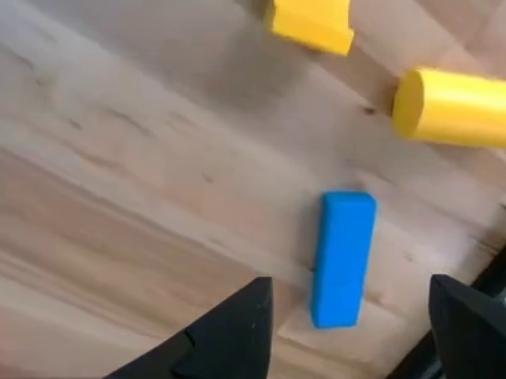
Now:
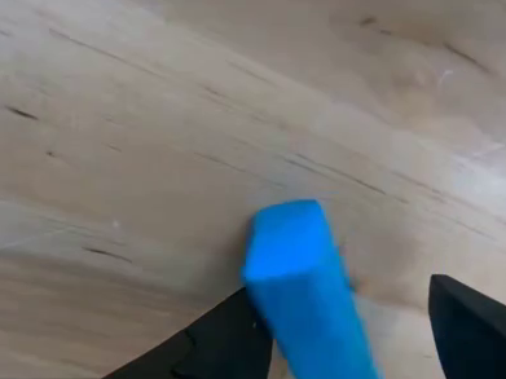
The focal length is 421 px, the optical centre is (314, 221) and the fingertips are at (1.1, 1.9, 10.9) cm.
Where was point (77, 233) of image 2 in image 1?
[209, 231]
